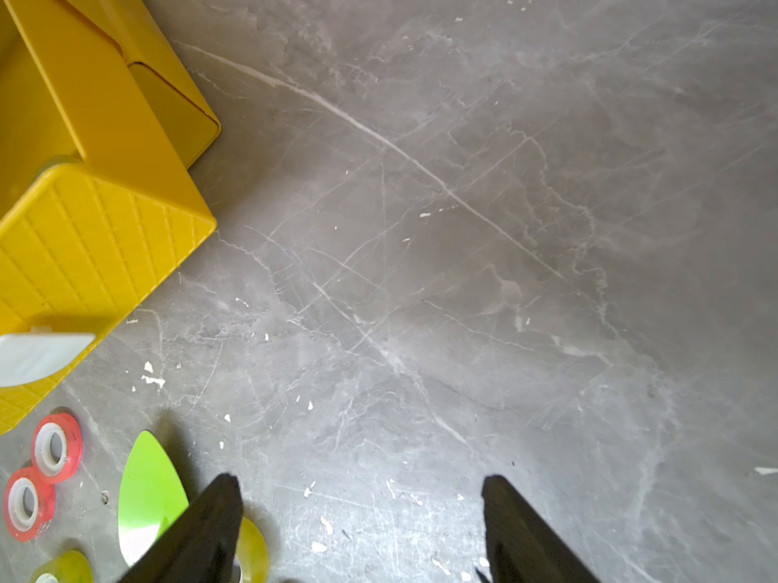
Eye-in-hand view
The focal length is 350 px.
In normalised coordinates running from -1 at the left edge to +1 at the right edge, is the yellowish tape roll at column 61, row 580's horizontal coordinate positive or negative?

negative

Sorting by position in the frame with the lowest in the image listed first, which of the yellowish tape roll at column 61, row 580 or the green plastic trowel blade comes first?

the yellowish tape roll

